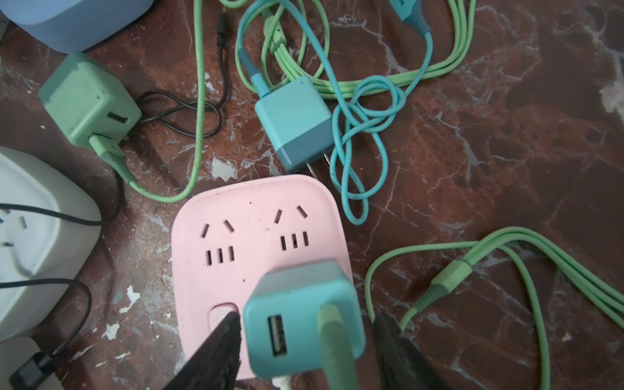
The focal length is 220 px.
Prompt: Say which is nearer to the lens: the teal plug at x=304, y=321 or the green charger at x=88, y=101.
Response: the teal plug

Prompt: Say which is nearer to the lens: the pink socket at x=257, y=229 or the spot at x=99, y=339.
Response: the pink socket at x=257, y=229

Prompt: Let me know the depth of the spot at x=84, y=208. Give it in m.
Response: 0.144m

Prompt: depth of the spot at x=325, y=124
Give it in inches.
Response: 5.3in

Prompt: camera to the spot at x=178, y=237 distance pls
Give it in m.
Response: 0.125m

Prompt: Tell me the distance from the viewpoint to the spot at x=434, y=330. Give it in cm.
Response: 14.4cm

